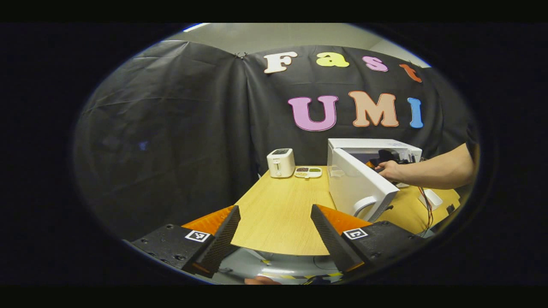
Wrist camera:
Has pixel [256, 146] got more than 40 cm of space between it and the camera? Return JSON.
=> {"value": true}
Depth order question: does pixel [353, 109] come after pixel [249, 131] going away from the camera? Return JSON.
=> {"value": false}
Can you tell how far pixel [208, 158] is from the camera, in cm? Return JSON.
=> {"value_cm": 67.9}
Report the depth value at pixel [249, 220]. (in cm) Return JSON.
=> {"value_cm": 43.3}
